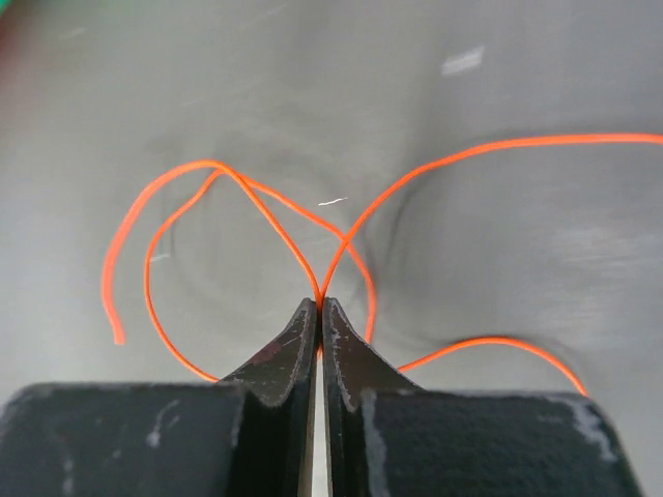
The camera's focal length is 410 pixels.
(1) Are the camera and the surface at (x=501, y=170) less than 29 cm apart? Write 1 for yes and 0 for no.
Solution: 1
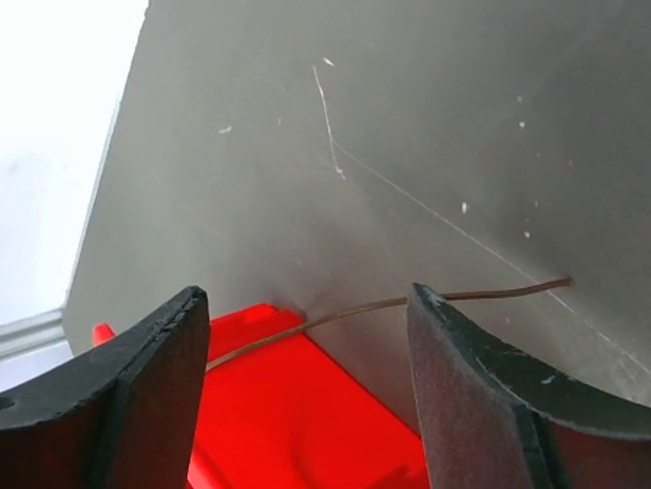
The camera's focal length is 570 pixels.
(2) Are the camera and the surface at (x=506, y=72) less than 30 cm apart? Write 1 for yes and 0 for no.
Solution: 1
